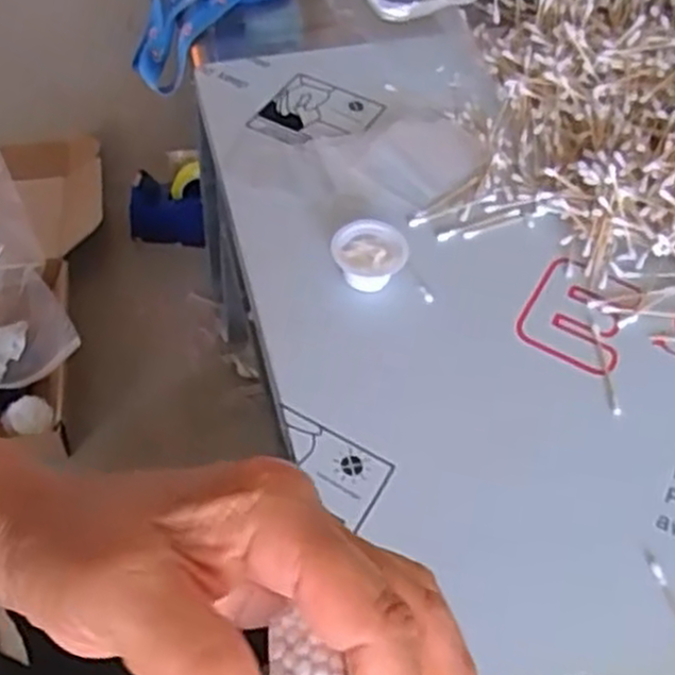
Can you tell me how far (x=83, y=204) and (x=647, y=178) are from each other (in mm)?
891

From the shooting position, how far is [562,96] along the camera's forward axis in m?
0.72

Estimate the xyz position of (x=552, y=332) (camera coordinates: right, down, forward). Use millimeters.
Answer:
(149, -5, 611)

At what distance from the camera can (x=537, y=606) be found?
500 mm

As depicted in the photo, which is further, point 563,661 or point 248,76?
point 248,76

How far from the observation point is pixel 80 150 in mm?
1320

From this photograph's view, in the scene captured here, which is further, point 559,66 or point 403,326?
point 559,66

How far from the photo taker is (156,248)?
4.004 feet

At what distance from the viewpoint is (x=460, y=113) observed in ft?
2.44

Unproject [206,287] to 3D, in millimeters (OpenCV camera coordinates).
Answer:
(-191, -74, 1201)

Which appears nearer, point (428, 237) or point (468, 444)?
point (468, 444)

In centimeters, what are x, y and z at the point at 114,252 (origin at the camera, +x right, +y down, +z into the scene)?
(-34.0, -13.0, 124.3)

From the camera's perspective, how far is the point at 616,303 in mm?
625

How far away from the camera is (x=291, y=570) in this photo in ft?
0.70

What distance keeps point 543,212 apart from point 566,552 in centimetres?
27.1

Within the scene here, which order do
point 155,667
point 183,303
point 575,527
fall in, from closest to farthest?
1. point 155,667
2. point 575,527
3. point 183,303

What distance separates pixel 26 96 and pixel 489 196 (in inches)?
44.20

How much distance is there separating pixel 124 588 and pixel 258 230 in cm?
47.6

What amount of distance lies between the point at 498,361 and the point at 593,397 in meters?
0.07

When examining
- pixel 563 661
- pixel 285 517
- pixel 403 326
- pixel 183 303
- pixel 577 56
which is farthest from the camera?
pixel 183 303

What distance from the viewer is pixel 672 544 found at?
52.7 cm

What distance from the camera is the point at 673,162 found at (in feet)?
2.13

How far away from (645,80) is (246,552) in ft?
2.03
